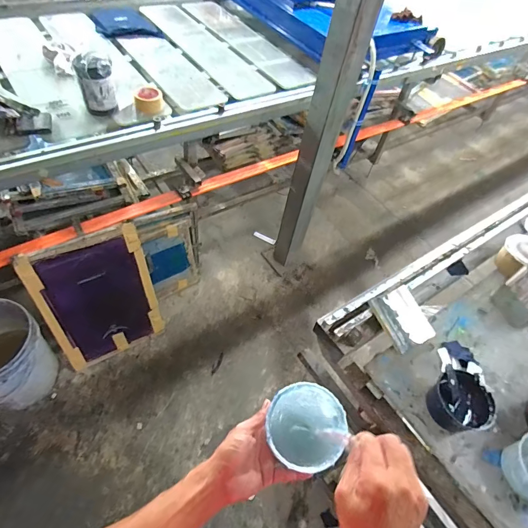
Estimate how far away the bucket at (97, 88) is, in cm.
114.0
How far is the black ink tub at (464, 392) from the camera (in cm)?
73.4
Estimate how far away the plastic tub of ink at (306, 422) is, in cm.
52.9
